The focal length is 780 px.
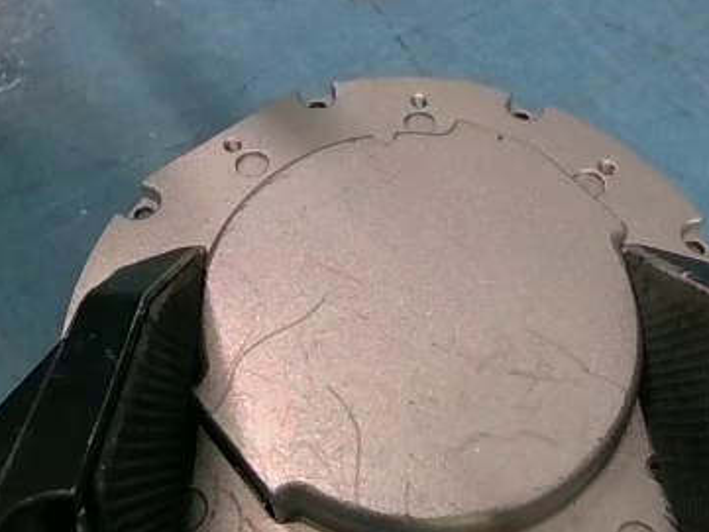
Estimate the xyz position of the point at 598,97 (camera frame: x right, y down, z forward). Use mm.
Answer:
(56, -39, 179)

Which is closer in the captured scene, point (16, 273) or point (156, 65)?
point (16, 273)

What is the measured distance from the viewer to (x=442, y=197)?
10.5 centimetres

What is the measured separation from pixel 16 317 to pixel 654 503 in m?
0.115

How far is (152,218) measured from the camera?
10.9 cm

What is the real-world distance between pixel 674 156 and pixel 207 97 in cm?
10.6

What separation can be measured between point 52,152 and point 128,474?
120mm

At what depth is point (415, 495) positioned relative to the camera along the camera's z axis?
8.2cm

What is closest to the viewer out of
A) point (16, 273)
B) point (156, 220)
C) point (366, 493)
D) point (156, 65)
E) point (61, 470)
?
point (61, 470)

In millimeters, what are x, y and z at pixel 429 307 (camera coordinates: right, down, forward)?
(9, 5, 96)

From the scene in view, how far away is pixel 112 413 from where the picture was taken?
69mm

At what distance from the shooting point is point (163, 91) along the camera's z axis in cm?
18.1

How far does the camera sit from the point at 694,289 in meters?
0.086

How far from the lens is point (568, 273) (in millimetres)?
99

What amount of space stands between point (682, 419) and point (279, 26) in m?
0.143

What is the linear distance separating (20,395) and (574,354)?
0.197ft

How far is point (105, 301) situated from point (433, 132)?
0.192 ft

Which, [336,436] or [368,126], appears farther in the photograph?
[368,126]

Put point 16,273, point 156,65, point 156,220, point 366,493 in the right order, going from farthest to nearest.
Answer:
point 156,65 > point 16,273 > point 156,220 > point 366,493

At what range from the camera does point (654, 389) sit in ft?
0.307

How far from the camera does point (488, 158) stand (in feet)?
0.357

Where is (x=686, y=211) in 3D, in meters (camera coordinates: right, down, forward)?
(0.048, -0.008, 0.112)

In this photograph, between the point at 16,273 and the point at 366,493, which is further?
the point at 16,273
